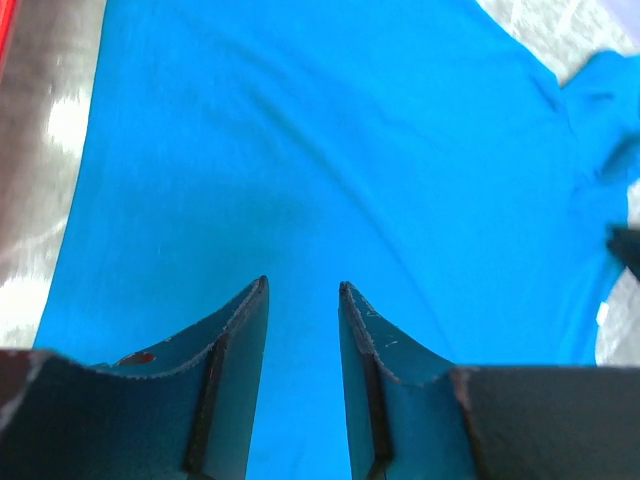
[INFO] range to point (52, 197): 8.3 inches
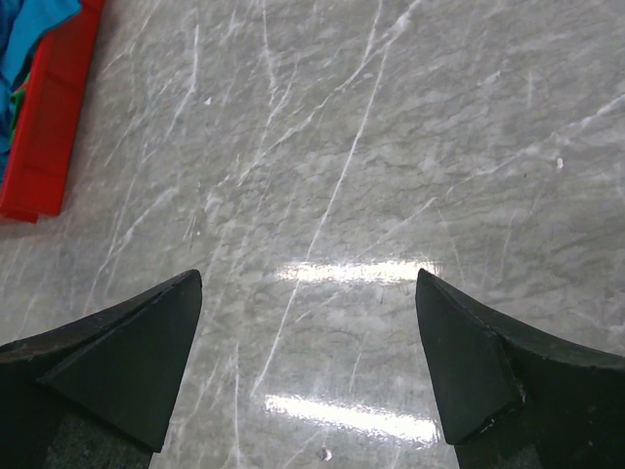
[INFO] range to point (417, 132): 12.1 inches
